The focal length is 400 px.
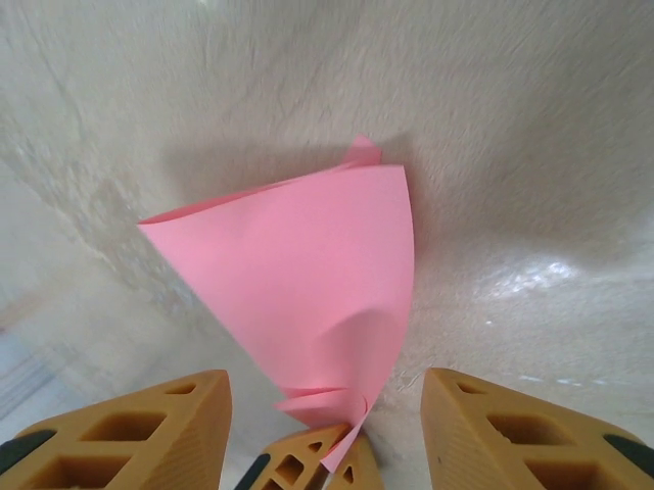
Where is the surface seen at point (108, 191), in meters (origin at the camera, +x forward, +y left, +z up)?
(0.188, 0.101, 0.024)

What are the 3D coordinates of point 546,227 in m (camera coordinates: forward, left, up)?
(0.092, -0.051, 0.004)

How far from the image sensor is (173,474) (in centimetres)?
6.3

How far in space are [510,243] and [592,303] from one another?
0.024 metres

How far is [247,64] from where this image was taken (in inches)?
4.27

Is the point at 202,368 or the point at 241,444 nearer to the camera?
the point at 202,368

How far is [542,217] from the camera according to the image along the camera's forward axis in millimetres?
91

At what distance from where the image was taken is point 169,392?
7.9cm

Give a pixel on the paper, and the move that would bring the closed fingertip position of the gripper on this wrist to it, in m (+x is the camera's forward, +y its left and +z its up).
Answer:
(297, 256), offset (0.039, 0.009, 0.029)

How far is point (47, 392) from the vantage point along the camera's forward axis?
0.615 meters

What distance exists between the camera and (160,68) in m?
0.126

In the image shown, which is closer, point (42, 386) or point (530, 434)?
point (530, 434)

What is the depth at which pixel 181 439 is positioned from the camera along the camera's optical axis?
6.6cm

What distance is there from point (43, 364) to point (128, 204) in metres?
0.572

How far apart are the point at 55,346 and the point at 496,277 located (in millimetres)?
523

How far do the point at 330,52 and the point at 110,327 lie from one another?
293 millimetres

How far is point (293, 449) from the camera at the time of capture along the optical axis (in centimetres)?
18.6

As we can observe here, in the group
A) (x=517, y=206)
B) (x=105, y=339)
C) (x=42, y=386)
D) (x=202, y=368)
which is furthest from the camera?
(x=42, y=386)
